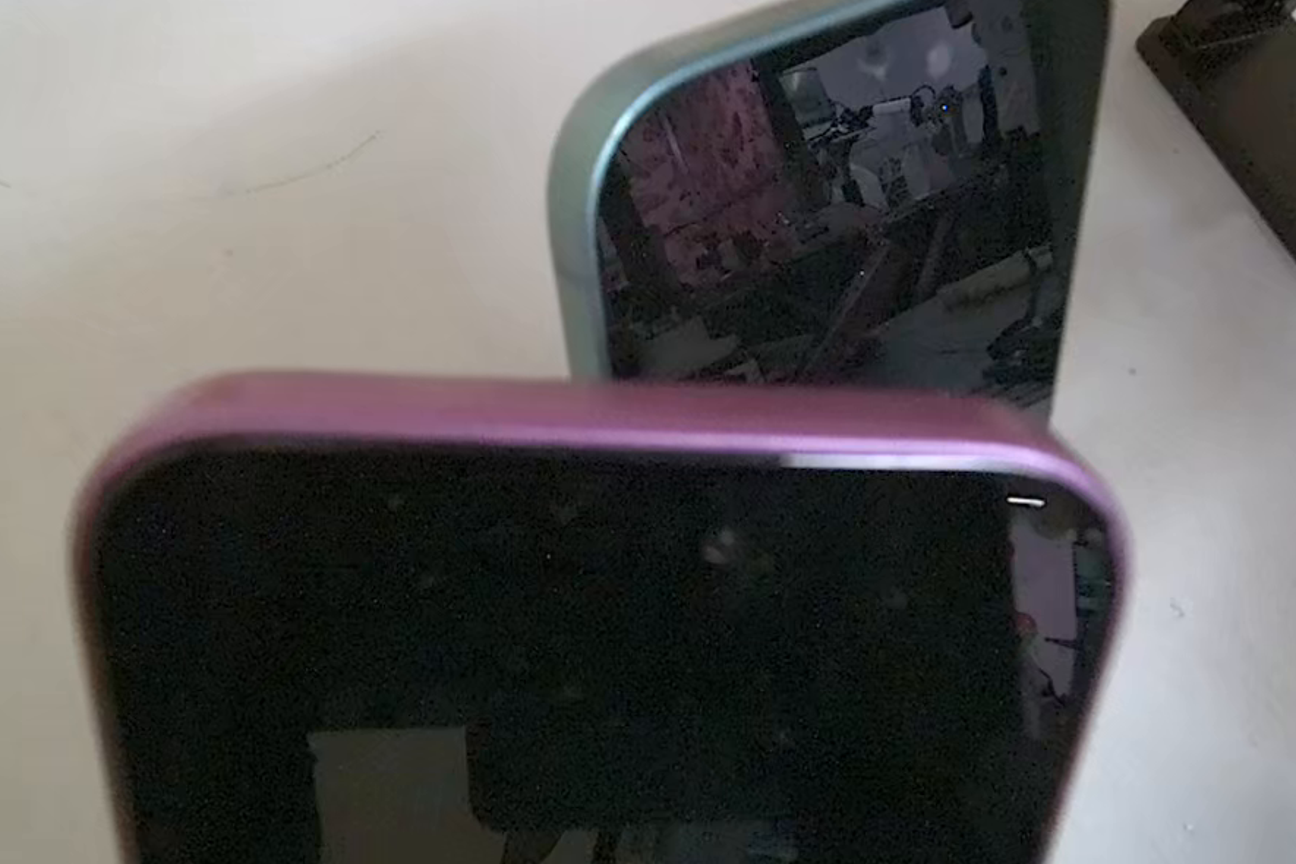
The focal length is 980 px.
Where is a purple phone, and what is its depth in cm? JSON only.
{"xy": [599, 694], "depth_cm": 7.3}
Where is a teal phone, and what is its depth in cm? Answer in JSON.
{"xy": [813, 188], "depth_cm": 9.6}
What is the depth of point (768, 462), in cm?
6.6
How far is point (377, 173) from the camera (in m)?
0.29
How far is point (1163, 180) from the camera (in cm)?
33.9
